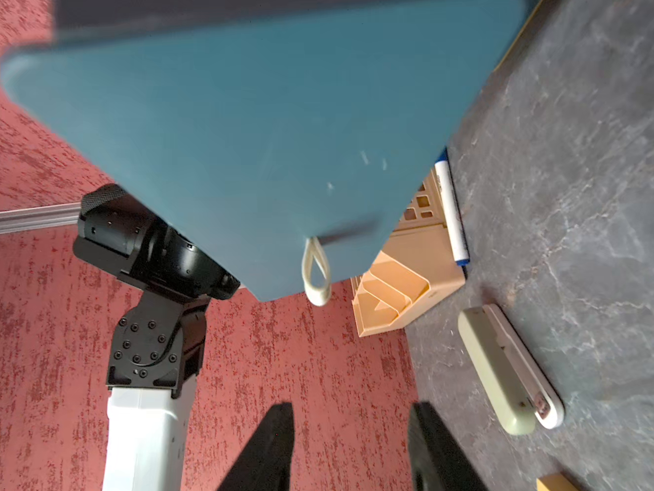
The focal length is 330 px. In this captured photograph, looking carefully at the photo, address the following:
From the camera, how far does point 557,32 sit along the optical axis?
202 millimetres

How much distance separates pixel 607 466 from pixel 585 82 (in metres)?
0.232

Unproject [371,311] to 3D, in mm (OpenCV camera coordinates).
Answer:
(82, 110, 595)

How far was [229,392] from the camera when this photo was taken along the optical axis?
69.4 cm

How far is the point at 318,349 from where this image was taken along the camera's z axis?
72.1cm

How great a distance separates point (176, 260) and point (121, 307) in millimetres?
545

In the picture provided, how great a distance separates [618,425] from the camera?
20.1 cm

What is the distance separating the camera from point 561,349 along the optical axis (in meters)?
0.241

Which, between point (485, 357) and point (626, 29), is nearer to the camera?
point (626, 29)

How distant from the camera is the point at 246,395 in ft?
2.274

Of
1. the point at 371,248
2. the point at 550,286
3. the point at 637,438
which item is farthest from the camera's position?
the point at 550,286

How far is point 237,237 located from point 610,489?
28.7cm

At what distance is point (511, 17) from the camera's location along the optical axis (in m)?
0.045

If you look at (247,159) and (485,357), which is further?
(485,357)

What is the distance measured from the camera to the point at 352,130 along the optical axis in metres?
0.062

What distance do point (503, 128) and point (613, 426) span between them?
21.3 centimetres

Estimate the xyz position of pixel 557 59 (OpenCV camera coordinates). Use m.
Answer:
(0.151, -0.113, 0.205)

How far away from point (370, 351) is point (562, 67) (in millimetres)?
613

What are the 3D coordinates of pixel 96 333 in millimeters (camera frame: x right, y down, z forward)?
(-478, 169, 723)

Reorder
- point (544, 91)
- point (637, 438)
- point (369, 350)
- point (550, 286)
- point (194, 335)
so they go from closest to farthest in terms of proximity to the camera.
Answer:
point (637, 438) < point (544, 91) < point (550, 286) < point (194, 335) < point (369, 350)

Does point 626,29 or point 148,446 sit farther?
point 148,446

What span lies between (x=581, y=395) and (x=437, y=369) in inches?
11.80

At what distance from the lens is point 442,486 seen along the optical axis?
0.067m
